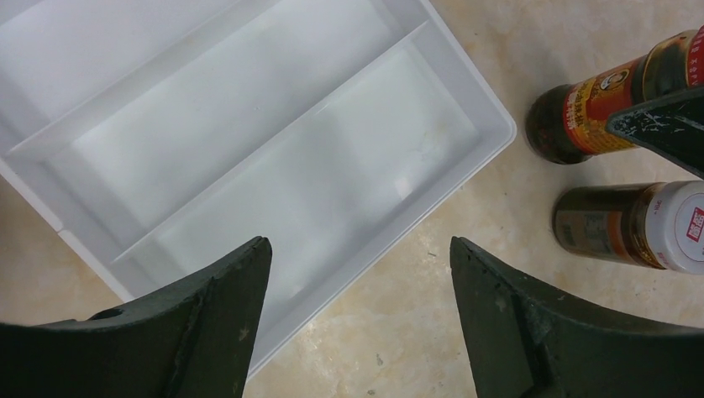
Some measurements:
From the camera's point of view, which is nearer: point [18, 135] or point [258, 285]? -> I'd say point [258, 285].
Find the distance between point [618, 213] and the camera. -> I'd say 252 millimetres.
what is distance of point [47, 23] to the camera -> 236 millimetres from the camera.
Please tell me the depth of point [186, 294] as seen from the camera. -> I'd estimate 88 millimetres.
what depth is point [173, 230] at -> Approximately 248 millimetres.
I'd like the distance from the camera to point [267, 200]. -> About 261 millimetres from the camera.
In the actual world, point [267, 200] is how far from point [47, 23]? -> approx 179 millimetres
